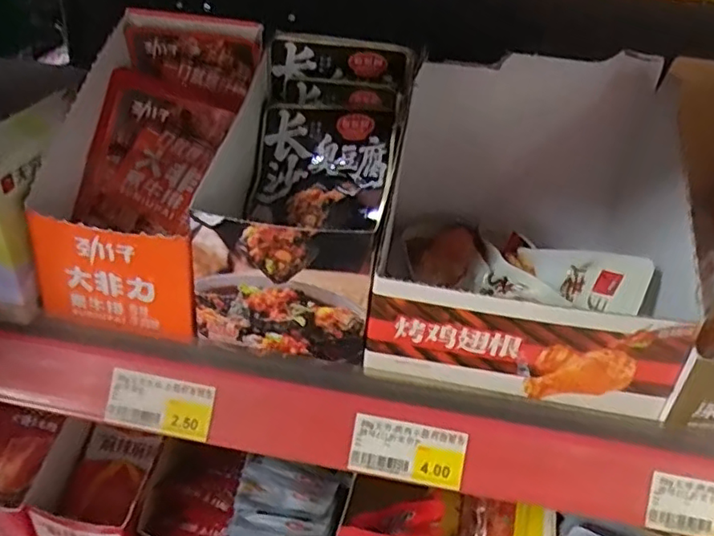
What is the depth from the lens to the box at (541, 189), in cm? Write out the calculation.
Edge pixels: (532, 57), (532, 398)
True size parallel to the image plane ~ 20.7 cm
Size in pixels = 398 - 57 = 341 px
Focal length ~ 610 px
Distance from the camera = focal length * true size / size in pixels = 610 * 20.7 / 341 = 37.0 cm
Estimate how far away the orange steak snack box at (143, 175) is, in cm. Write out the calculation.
Edge pixels: (172, 12), (95, 326)
True size parallel to the image plane ~ 19.6 cm
Size in pixels = sqrt((172 - 95)**2 + (326 - 12)**2) = 323 px
Distance from the camera = focal length * true size / size in pixels = 610 * 19.6 / 323 = 37.0 cm
